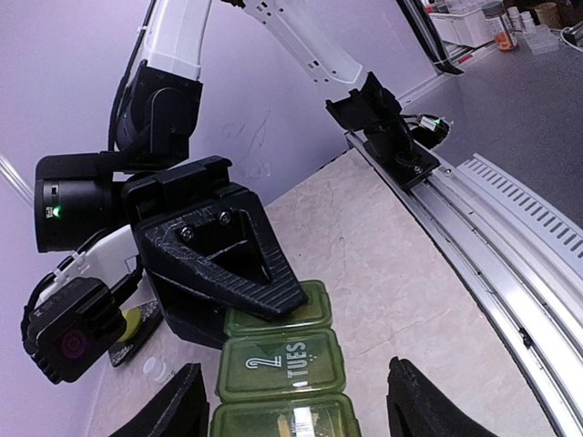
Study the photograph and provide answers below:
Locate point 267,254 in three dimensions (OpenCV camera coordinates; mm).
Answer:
(-11, 15, 137)

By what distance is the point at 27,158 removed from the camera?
63.6 centimetres

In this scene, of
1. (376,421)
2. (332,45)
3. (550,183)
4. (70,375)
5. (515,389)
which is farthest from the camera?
(332,45)

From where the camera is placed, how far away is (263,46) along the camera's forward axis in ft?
1.966

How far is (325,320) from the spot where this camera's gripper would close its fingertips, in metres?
0.024

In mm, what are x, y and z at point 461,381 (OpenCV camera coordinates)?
(139, 134, 216)

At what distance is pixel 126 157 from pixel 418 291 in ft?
0.970

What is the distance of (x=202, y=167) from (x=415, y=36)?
67.0cm

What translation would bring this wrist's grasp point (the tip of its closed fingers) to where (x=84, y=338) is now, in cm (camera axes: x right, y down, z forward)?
(-10.0, 0.6, 2.9)

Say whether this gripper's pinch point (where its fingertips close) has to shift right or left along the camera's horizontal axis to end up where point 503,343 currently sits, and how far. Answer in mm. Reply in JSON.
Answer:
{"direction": "right", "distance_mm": 176}

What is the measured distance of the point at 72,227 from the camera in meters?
0.186

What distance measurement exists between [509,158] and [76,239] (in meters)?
0.467

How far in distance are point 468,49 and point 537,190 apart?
54.8 centimetres

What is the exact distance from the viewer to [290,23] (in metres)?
0.353

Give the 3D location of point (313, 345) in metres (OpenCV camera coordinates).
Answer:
(0.007, 0.041, 0.099)

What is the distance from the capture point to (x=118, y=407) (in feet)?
1.515

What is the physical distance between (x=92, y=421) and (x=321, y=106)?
83.6 centimetres

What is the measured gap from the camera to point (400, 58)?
2.076ft

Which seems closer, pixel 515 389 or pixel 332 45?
pixel 515 389

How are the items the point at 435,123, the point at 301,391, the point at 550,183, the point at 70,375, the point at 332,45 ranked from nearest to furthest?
the point at 301,391, the point at 70,375, the point at 550,183, the point at 332,45, the point at 435,123

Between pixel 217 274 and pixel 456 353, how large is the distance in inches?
8.91

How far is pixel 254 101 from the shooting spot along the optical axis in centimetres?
65.5

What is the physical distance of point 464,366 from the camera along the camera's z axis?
0.225m

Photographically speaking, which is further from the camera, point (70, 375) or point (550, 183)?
point (550, 183)

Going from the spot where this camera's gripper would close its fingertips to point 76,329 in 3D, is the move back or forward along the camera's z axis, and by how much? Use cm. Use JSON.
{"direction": "forward", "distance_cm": 2.6}

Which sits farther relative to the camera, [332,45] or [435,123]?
[435,123]

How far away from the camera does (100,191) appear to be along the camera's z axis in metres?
0.194
